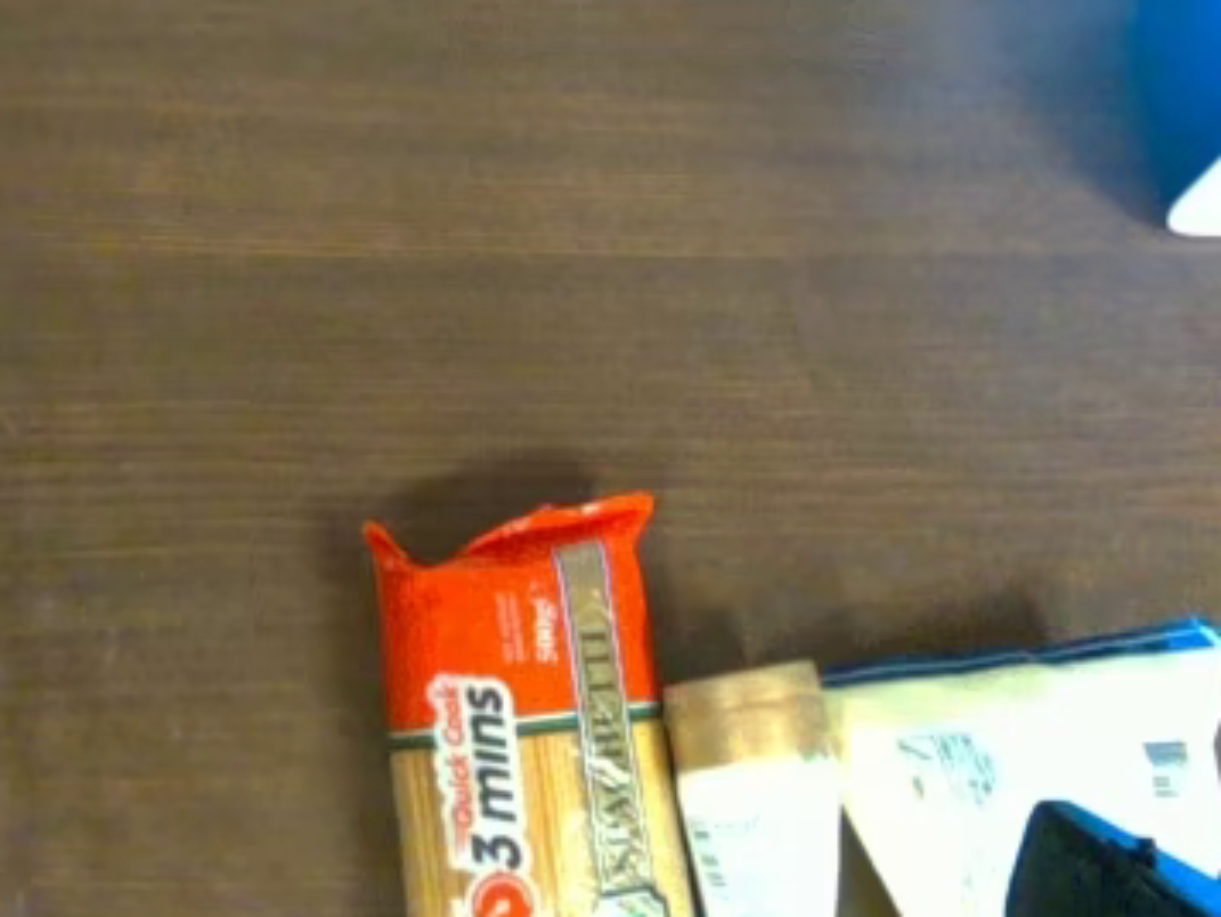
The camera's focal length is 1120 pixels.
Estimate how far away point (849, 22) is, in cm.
44.1
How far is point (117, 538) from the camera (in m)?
0.368
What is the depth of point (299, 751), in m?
0.355
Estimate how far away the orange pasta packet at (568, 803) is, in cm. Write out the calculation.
Physical size ≈ 8.1 cm
Edges: (401, 823), (673, 791)
Apparent size = √((673 - 401)² + (823 - 791)²) = 274 px
Distance from the camera = focal length × physical size / apparent size = 1120 × 8.1 / 274 = 33.1 cm
